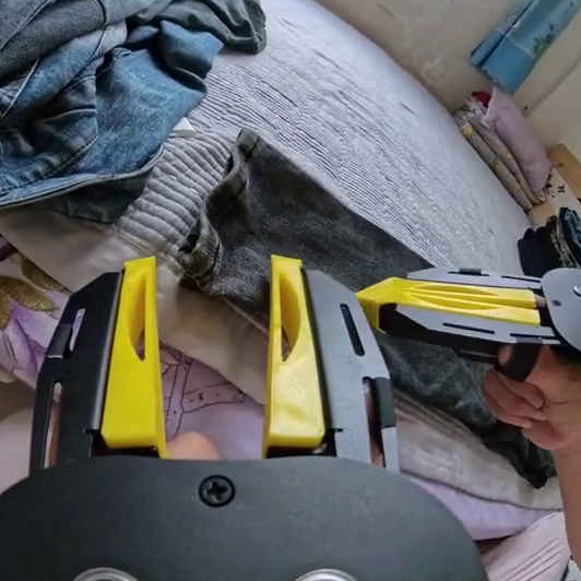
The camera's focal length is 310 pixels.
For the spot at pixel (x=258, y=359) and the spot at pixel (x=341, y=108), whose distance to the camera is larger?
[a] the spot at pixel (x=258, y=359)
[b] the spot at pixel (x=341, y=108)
[b] the spot at pixel (x=341, y=108)
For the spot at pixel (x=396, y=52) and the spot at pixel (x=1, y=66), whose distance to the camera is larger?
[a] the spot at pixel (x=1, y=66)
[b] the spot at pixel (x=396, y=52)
[b] the spot at pixel (x=396, y=52)
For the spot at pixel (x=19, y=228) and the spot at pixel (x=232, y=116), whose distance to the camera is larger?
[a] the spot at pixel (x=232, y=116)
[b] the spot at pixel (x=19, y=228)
[a] the spot at pixel (x=232, y=116)
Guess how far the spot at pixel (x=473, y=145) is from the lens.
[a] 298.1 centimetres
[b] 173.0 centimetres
[b] 173.0 centimetres
